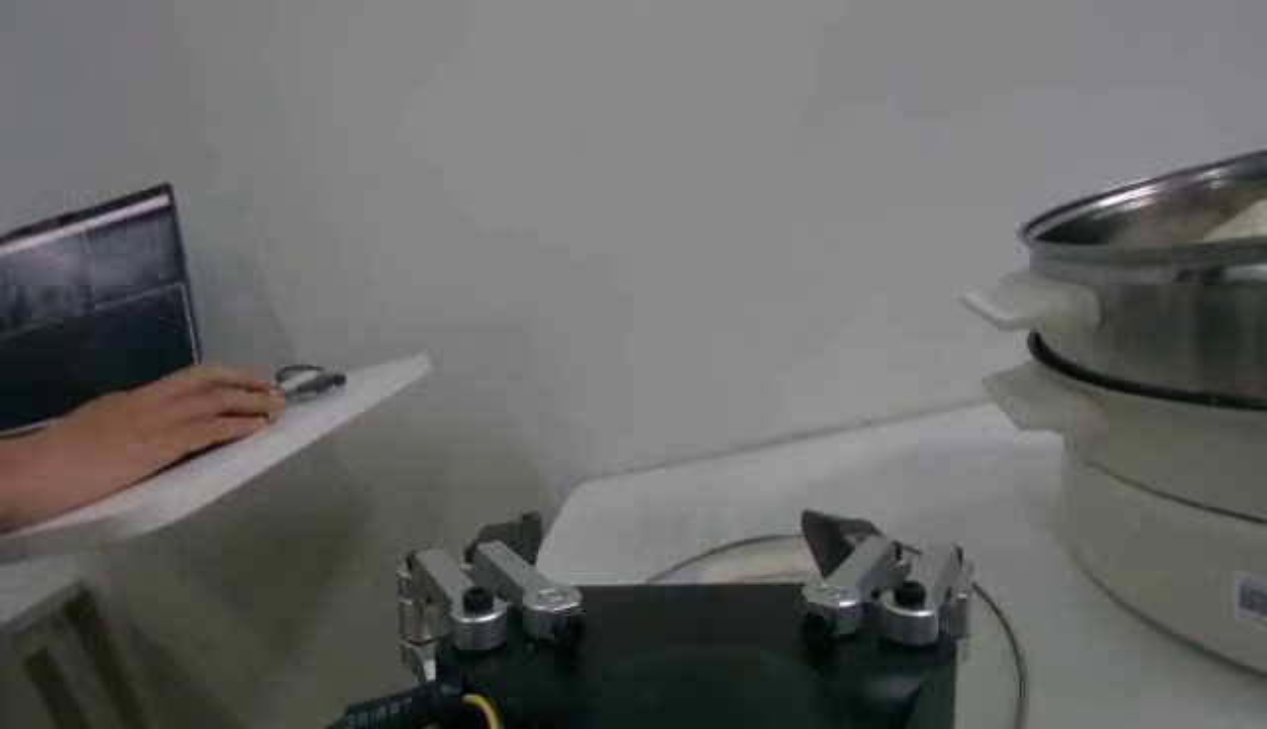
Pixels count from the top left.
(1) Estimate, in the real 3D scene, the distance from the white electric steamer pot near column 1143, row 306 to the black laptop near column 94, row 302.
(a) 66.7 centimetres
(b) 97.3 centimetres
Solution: (b) 97.3 centimetres
